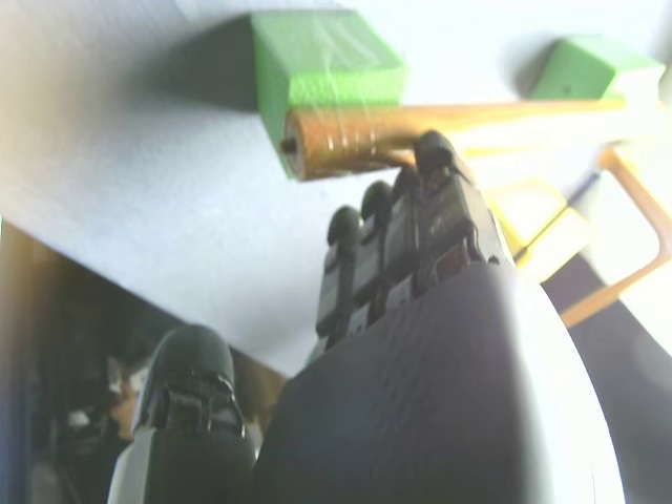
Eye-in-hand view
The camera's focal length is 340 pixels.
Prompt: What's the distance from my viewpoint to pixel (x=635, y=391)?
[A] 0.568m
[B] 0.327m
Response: A

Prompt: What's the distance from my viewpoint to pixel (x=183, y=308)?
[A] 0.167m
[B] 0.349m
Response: B

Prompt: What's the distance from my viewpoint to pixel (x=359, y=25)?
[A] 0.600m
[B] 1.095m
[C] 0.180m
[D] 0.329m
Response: C

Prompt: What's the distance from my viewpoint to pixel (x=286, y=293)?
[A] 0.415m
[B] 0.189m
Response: A

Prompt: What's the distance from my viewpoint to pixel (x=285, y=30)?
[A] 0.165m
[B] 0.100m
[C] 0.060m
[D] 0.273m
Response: A

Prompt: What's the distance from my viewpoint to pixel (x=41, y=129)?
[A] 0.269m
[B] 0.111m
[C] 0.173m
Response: C

